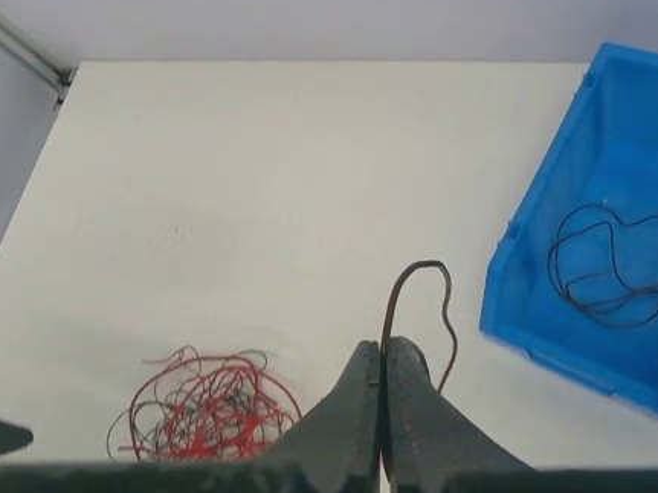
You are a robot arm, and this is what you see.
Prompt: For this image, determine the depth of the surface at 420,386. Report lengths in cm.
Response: 10.7 centimetres.

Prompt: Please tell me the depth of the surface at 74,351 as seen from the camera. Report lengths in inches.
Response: 26.8 inches.

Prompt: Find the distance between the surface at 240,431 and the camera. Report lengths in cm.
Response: 56.3 centimetres.

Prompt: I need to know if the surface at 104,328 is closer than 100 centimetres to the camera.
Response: Yes.

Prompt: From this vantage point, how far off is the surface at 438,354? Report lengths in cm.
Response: 51.7 centimetres.

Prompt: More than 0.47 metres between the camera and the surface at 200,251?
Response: Yes.

